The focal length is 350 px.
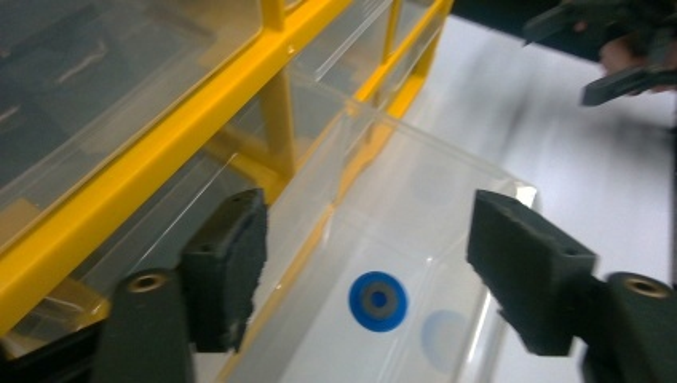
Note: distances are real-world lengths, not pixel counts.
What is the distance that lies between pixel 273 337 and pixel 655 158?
45.2 cm

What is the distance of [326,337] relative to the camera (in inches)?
10.85

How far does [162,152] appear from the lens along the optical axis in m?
0.098

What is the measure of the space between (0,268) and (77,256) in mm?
14

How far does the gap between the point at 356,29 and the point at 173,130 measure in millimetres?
106

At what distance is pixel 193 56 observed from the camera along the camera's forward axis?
101 mm

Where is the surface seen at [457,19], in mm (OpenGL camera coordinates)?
(172, 250, -501)

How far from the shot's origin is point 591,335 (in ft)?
0.216

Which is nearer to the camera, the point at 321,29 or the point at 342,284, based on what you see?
the point at 321,29

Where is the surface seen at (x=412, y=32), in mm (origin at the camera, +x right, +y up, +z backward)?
(62, 134, -290)

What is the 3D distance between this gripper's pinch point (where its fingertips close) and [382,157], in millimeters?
41

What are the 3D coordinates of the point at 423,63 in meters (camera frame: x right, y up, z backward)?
(0.096, 0.146, -0.391)

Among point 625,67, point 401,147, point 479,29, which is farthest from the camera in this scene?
point 479,29

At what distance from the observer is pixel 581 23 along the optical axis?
0.331m

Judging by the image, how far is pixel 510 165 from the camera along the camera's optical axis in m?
0.374

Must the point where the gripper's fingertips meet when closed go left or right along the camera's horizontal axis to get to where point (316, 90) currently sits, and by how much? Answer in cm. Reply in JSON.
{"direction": "left", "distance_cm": 1.8}

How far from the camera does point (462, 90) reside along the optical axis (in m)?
0.429

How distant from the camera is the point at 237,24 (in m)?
0.110

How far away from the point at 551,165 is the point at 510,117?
74 mm

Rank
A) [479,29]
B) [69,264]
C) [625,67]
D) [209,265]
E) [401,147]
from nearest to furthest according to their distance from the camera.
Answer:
[209,265] < [69,264] < [401,147] < [625,67] < [479,29]

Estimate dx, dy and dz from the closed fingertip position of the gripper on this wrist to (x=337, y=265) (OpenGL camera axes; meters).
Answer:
(-0.010, -0.058, -0.193)

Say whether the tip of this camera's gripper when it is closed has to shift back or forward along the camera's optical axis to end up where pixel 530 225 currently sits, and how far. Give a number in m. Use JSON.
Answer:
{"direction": "back", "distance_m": 0.037}

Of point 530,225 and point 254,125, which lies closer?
point 530,225

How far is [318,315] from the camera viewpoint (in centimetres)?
28.4

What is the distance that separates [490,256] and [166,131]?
3.77 inches

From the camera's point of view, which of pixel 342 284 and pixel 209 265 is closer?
pixel 209 265

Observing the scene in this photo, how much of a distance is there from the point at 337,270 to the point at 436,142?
20.1cm
